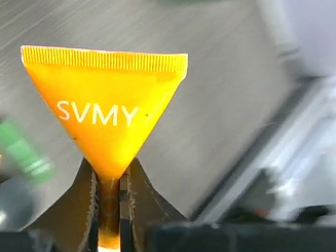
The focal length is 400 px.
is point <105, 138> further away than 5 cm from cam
Yes.

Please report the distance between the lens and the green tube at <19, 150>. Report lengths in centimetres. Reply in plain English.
Measured from the camera, the green tube at <19, 150> is 34.7 cm away.

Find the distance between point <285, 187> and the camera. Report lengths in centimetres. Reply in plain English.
Point <285, 187> has a depth from the camera of 64.5 cm.

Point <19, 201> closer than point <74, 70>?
No.

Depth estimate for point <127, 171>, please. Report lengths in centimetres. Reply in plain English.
Seen from the camera, point <127, 171> lies at a depth of 12.4 cm.

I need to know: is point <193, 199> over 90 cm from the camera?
No.

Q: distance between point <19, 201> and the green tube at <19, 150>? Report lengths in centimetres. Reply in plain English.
Point <19, 201> and the green tube at <19, 150> sit about 4.7 cm from each other.

